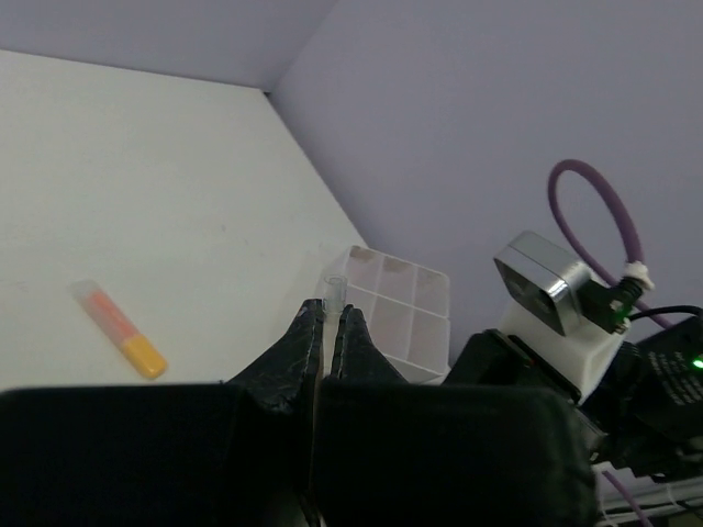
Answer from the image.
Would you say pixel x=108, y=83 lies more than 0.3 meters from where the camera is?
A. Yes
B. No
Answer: A.
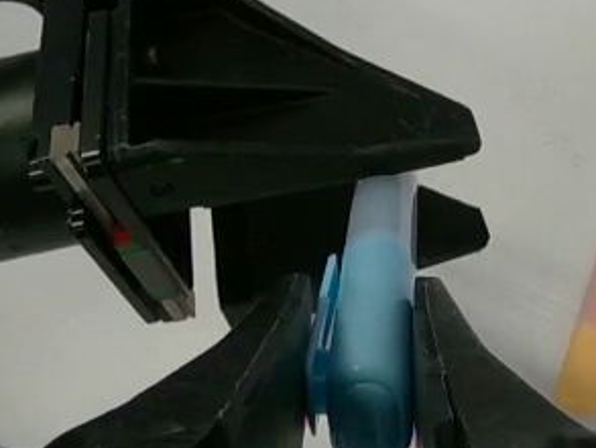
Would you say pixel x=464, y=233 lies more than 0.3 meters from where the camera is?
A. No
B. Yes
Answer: A.
